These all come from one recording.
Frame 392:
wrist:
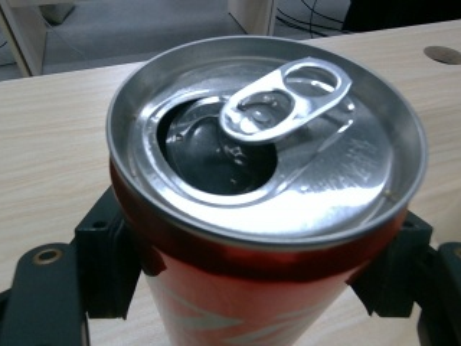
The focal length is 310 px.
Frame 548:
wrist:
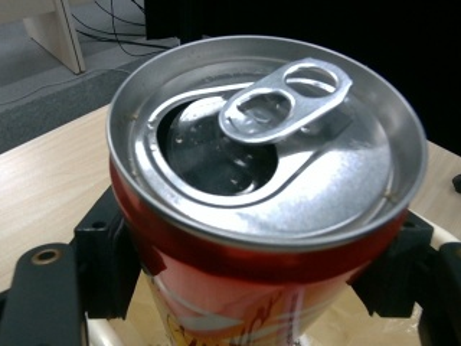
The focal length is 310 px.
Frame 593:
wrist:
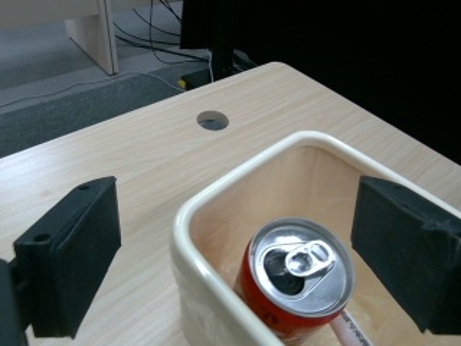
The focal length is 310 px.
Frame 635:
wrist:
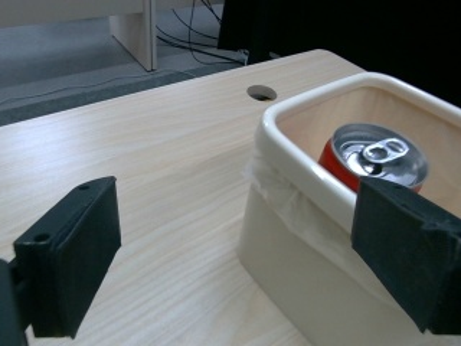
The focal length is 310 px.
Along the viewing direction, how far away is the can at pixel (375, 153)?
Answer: approximately 0.18 meters
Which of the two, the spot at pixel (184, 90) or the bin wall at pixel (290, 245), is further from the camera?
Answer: the spot at pixel (184, 90)
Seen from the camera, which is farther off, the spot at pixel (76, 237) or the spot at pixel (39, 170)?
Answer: the spot at pixel (39, 170)
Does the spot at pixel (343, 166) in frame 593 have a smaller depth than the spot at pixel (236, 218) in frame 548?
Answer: no
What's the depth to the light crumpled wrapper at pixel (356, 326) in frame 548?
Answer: approximately 0.25 meters
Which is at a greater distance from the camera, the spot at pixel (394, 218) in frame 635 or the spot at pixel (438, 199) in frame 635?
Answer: the spot at pixel (438, 199) in frame 635
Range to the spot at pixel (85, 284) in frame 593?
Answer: approximately 0.07 meters
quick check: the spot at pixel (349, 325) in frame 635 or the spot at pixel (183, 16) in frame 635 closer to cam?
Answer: the spot at pixel (349, 325) in frame 635
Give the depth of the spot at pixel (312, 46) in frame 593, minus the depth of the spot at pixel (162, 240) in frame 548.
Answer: 1.13 meters
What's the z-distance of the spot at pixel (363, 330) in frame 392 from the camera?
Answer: approximately 0.18 meters
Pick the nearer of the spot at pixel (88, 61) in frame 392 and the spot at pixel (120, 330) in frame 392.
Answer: the spot at pixel (120, 330) in frame 392
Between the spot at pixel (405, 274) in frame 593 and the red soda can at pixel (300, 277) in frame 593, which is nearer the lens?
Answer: the spot at pixel (405, 274) in frame 593
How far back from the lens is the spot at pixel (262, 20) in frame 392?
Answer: approximately 1.67 meters
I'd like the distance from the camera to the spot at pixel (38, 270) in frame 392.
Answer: approximately 0.06 meters
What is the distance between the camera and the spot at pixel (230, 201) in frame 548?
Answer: approximately 0.07 meters
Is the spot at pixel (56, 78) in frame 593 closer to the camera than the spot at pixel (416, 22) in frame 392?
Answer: no
